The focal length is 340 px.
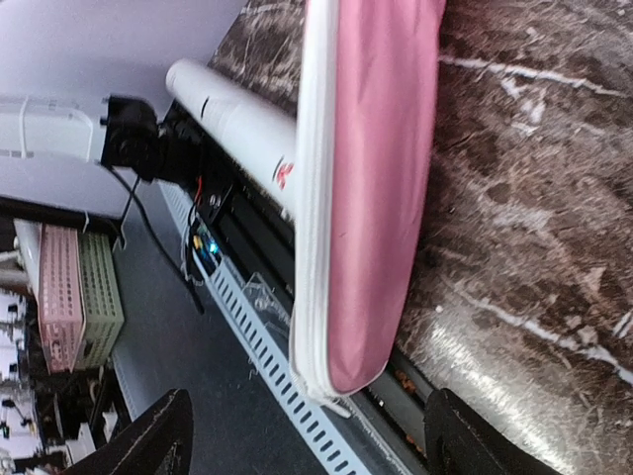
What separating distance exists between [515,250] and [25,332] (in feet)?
12.803

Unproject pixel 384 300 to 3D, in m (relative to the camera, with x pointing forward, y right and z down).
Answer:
(0.200, 0.047, 0.038)

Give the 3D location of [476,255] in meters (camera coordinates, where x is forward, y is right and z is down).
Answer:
(0.206, 0.112, 0.012)

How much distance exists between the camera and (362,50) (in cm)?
16.6

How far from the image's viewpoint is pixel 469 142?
21.8 centimetres

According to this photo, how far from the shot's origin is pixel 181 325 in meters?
0.418

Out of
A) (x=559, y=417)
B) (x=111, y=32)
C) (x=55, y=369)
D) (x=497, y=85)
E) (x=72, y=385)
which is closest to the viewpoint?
(x=559, y=417)

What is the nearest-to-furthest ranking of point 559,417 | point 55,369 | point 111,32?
point 559,417
point 111,32
point 55,369

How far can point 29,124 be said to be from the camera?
0.250m

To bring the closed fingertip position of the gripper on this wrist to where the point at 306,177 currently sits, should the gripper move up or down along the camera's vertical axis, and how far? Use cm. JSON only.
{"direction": "up", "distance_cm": 8.3}

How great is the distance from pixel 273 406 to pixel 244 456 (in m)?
0.085

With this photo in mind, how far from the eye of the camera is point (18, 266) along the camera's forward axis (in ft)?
2.810

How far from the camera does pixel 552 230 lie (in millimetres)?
174

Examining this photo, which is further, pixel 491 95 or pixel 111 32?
pixel 111 32

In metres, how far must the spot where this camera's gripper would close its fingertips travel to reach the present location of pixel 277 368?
0.219

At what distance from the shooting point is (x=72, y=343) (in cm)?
50.9

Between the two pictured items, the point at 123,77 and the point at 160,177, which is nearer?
the point at 160,177

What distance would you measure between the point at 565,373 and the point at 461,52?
9.65 inches

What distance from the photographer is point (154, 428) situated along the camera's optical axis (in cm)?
7.0

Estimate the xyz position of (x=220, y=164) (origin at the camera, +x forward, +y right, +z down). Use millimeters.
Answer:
(397, -106, -89)

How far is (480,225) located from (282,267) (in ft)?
0.593

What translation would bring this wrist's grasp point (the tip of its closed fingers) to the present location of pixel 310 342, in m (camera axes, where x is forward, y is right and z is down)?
(0.089, 0.001, 0.006)

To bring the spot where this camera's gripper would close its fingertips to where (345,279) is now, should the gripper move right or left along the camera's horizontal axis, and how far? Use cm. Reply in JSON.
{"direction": "right", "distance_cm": 2.1}

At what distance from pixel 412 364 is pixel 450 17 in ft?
0.940

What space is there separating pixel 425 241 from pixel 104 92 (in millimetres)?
551

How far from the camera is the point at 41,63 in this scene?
1.219 ft

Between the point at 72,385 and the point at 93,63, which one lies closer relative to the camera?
the point at 93,63
